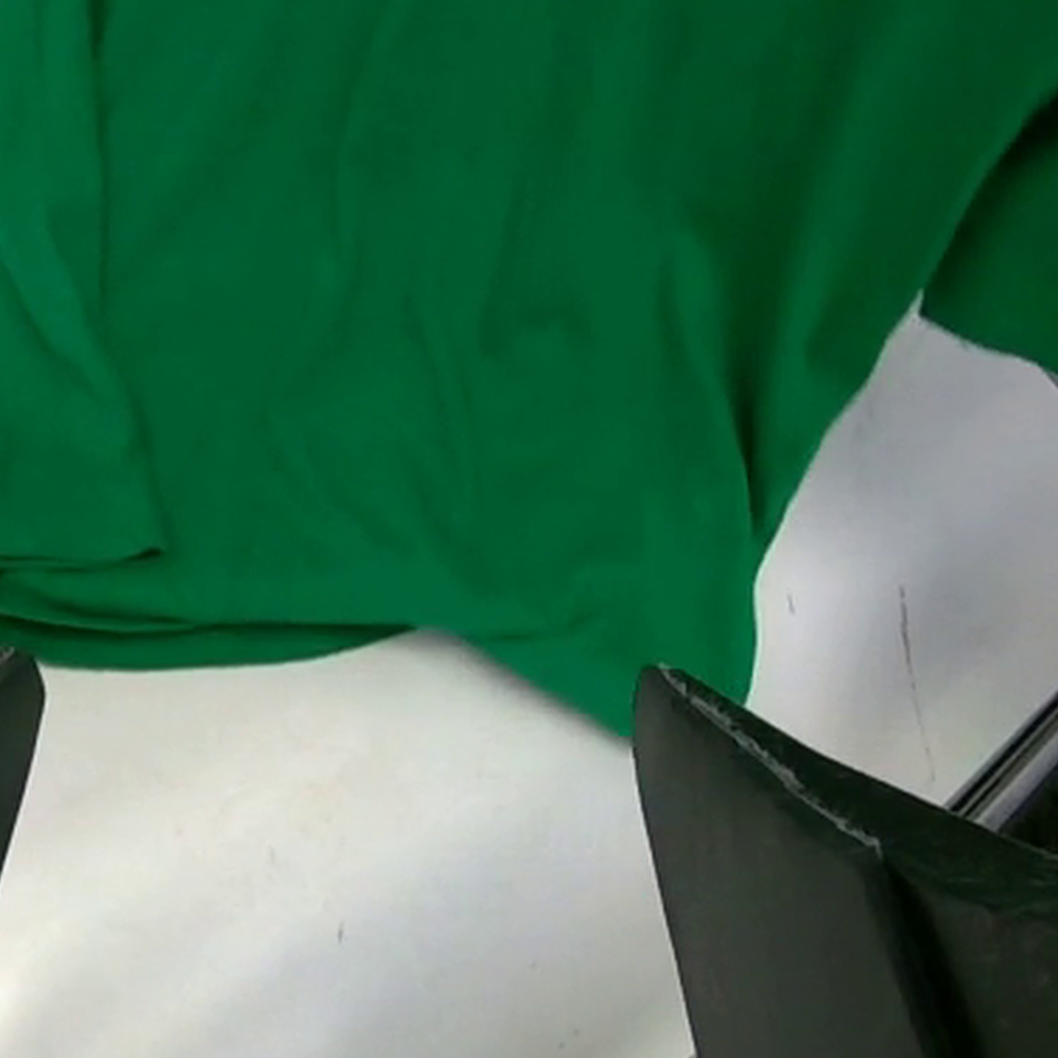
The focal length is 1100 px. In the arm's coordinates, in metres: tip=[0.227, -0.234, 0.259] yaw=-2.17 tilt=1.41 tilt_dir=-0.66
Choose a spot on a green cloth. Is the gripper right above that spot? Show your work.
Green cloth: at (513, 253)
Where the gripper would land: (109, 972)
Offset right in the image ≈ 0.107 m
Offset up in the image ≈ 0.249 m
Image right, in the arm's axes = (cos(yaw), sin(yaw)) = (cos(-2.17), sin(-2.17)) = (-0.564, -0.826)
Image up, in the arm's axes = (-sin(yaw), cos(yaw)) = (0.826, -0.564)
Move = offset right × image right + offset up × image up = 0.107 × (-0.564, -0.826) + 0.249 × (0.826, -0.564) = (0.145, -0.229) m
Target = tip + move = (0.227, -0.234) + (0.145, -0.229) = (0.372, -0.463) m
Distance to move = √(0.145² + (-0.229)²) = 0.271 m
Lined up (within 0.02 m)? 0.271 ≥ 0.02, so no
